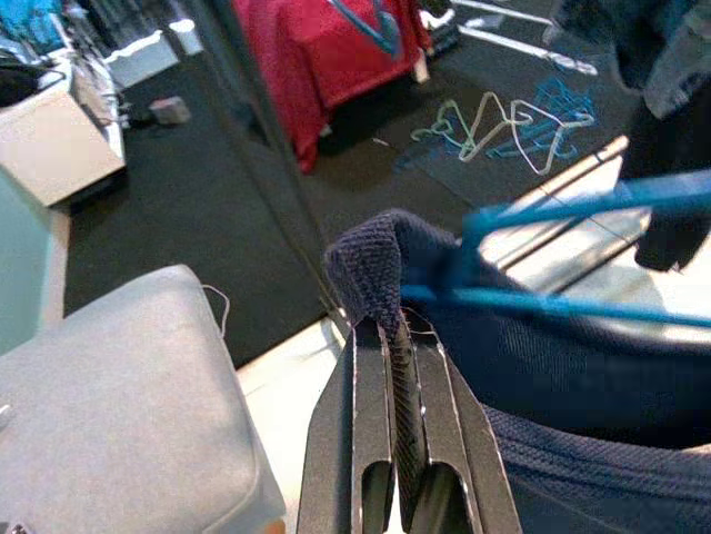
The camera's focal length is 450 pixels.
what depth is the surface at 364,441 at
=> Roughly 64 millimetres.
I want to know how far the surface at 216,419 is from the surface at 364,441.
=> Roughly 636 millimetres.
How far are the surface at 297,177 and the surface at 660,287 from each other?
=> Estimated: 898 millimetres.
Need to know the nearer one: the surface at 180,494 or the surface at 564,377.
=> Looks like the surface at 564,377.
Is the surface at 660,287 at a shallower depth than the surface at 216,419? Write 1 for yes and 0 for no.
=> 0
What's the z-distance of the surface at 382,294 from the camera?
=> The camera is 89 millimetres from the surface at 382,294.
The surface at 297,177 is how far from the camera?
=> Somewhere near 442 millimetres.
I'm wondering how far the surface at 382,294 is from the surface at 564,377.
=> Straight line: 89 millimetres.
